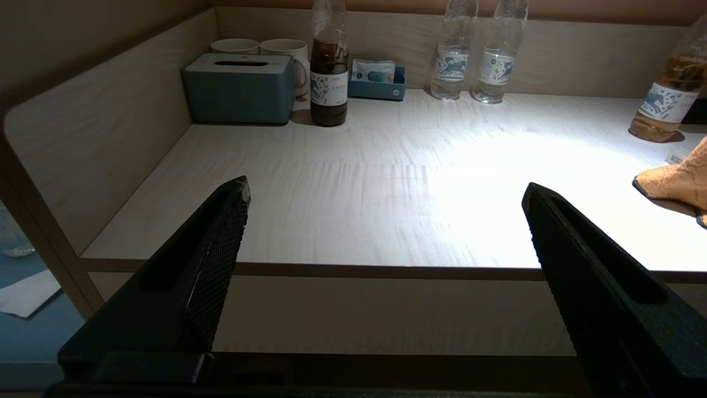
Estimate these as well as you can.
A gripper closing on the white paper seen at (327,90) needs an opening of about 6.1 cm.
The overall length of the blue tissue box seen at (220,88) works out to 17.5 cm.
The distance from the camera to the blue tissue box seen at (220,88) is 58.3 cm.
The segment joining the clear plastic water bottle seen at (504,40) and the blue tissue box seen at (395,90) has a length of 22.4 cm.
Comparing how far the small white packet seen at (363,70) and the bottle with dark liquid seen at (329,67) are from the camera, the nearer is the bottle with dark liquid.
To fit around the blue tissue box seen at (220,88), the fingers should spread 12.0 cm.
